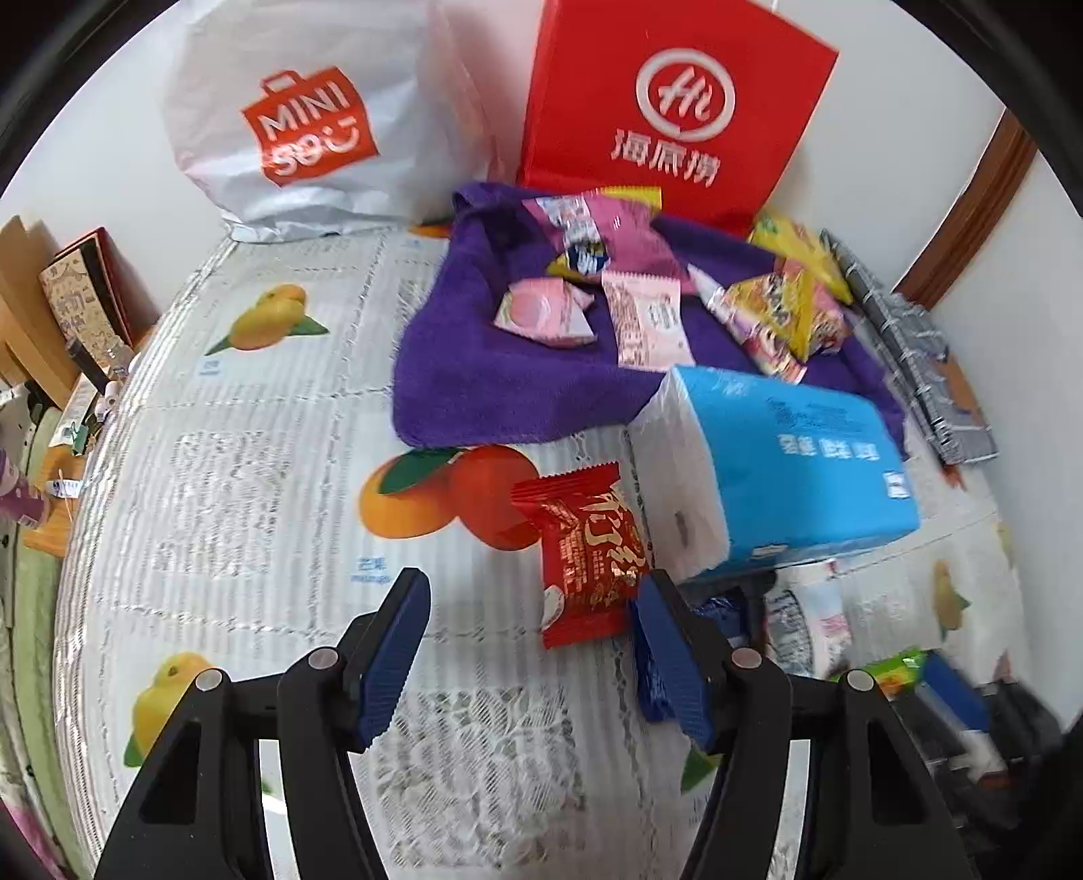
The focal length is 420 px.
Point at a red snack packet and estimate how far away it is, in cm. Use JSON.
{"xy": [592, 548], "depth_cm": 15.4}
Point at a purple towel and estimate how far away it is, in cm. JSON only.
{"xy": [472, 383], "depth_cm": 17.8}
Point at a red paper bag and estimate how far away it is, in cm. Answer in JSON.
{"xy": [712, 139], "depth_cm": 23.9}
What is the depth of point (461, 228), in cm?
22.6
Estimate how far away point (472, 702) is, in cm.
14.0
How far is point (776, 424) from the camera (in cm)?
15.5
